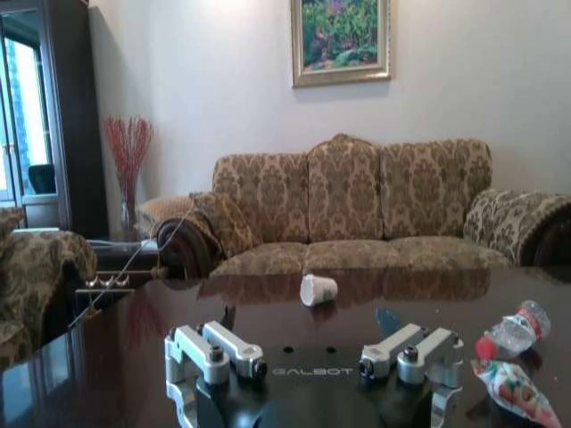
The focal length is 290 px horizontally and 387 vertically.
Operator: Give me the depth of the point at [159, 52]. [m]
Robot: 2.460 m.
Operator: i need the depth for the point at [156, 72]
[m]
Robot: 2.480 m.
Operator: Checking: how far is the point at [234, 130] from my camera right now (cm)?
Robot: 243.9 cm.
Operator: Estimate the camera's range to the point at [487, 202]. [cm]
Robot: 176.1 cm.
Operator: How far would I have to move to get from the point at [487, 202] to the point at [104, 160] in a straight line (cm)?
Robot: 302.4 cm.
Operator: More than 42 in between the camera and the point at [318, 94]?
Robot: Yep.
